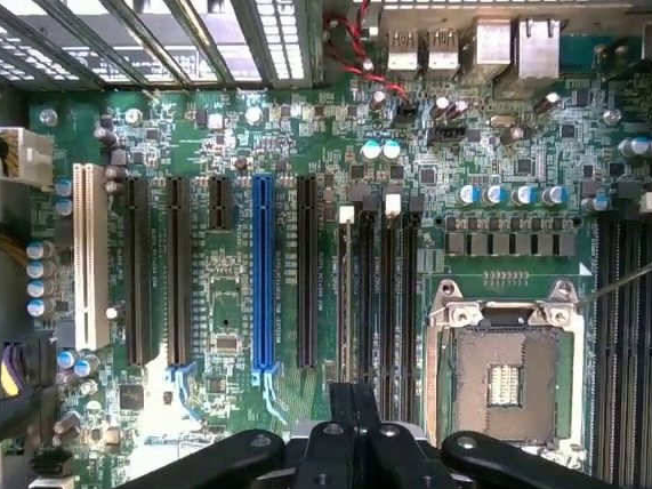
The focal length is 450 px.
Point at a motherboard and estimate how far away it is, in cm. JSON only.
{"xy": [247, 250], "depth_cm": 21.8}
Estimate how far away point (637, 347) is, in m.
0.214
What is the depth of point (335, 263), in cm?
21.7
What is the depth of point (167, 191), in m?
0.211
